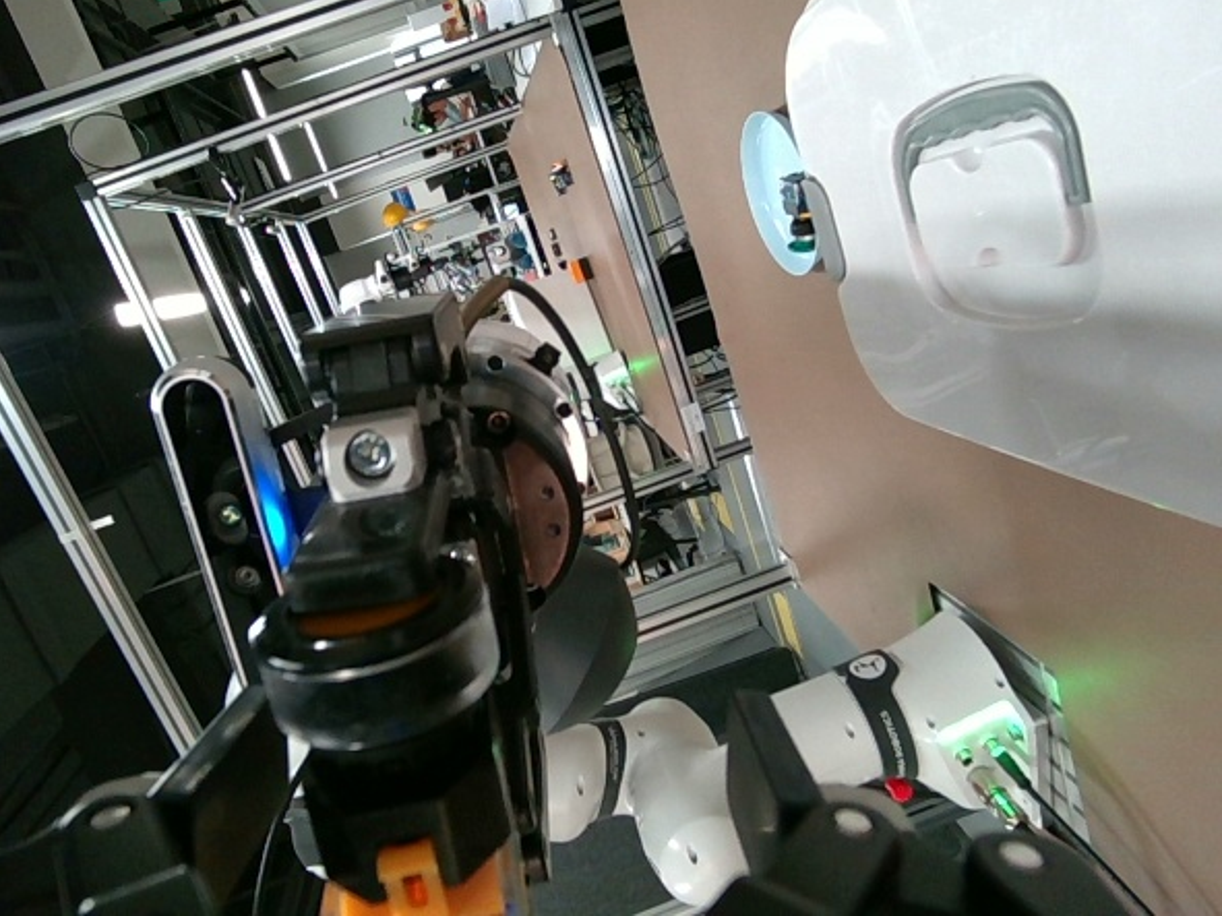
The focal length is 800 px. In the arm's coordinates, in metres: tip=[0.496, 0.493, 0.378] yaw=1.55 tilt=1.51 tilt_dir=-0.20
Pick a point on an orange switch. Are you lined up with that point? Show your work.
Orange switch: at (414, 883)
Spot straight below the gripper: (513, 714)
Gap right in the image ≈ 0.015 m (as if seen from straight overhead; perspective puts the point's pixel left of the landing spot)
Gap up in the image ≈ 0.025 m (as if seen from straight overhead; perspective puts the point's pixel below the landing spot)
Image right, in the arm's axes = (cos(yaw), sin(yaw)) = (cos(1.55), sin(1.55)) = (0.021, 1.000)
Image up, in the arm's axes = (-sin(yaw), cos(yaw)) = (-1.000, 0.021)
Move = gap right × image right + gap up × image up = 0.015 × (0.021, 1.000) + 0.025 × (-1.000, 0.021) = (-0.025, 0.016) m
Goal = tip + move = (0.496, 0.493) + (-0.025, 0.016) = (0.471, 0.509) m
Distance to move = √((-0.025)² + 0.016²) = 0.030 m
Lined up (within 0.02 m)? 0.030 ≥ 0.02, so no
